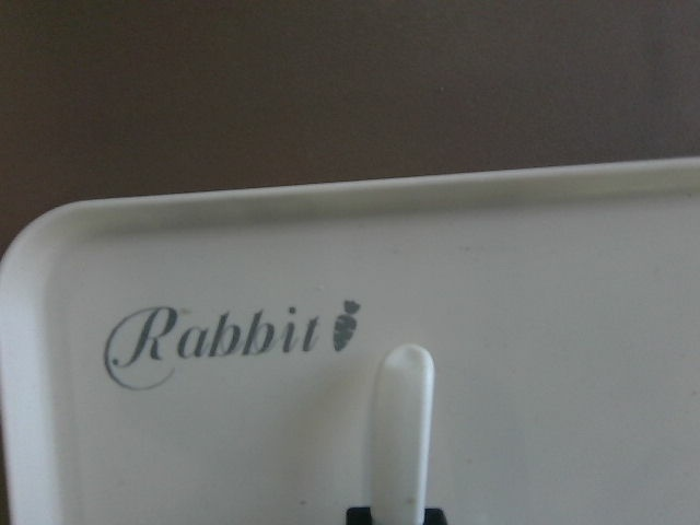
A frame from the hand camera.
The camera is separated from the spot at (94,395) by 0.172 metres.
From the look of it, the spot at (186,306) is 0.169 metres from the camera.
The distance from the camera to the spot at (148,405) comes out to 0.171 metres.
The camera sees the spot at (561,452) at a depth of 0.164 metres.
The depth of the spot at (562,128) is 0.163 metres.
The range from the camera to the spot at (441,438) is 0.166 metres.
